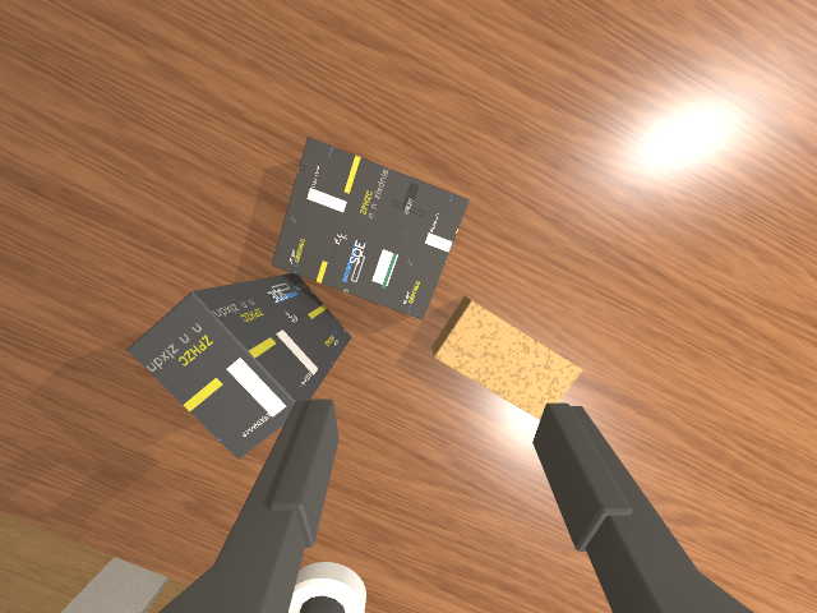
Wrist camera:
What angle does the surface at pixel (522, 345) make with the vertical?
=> approx. 90°
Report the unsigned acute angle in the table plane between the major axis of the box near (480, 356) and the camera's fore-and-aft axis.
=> approx. 59°
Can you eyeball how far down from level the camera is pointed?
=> approx. 80°
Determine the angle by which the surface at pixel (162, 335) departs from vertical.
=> approx. 90°
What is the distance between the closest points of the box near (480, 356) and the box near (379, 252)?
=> approx. 3 cm
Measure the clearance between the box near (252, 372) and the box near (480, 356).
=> approx. 8 cm
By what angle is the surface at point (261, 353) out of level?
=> approx. 89°
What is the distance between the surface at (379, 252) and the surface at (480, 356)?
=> approx. 12 cm
